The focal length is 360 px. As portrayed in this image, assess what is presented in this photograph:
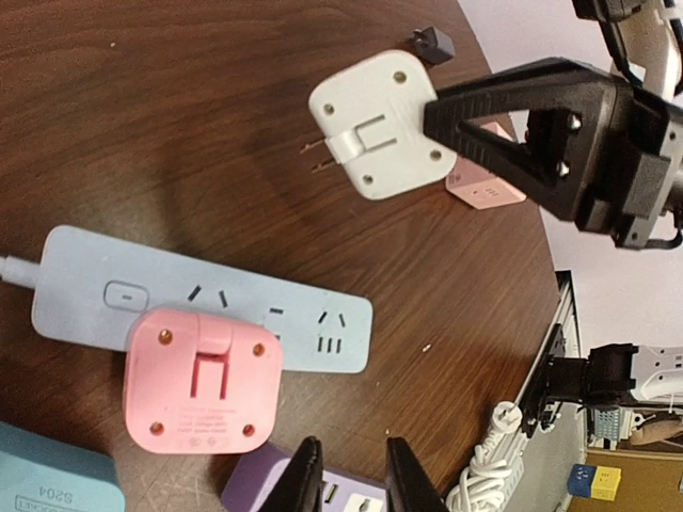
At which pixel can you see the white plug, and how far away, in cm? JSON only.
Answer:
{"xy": [374, 127], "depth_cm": 14.9}

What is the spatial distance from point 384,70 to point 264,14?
142 millimetres

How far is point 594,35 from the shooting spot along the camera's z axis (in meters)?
0.363

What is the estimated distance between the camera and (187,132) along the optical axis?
17.1 cm

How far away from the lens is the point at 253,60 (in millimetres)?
200

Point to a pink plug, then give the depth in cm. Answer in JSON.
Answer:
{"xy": [204, 380], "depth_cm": 12.7}

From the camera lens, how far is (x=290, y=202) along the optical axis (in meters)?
0.213

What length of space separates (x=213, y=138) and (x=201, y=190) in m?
0.032

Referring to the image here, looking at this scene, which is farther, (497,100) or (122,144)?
(122,144)

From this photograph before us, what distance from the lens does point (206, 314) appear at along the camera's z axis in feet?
0.479

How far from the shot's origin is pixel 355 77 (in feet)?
0.453

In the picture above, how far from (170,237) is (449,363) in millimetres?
253

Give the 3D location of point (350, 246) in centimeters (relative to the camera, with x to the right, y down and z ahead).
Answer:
(0.0, -1.3, 24.2)

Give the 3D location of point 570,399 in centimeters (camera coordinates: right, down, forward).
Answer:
(31.0, 18.7, 42.0)

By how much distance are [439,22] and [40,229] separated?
1.508ft

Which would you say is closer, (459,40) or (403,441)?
(403,441)

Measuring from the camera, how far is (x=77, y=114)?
0.427ft

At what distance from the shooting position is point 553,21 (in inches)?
15.16

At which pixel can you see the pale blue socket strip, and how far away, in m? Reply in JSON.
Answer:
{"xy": [321, 321], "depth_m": 0.186}

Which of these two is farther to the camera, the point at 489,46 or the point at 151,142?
the point at 489,46

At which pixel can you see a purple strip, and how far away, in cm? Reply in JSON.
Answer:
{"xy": [257, 485], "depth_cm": 15.2}
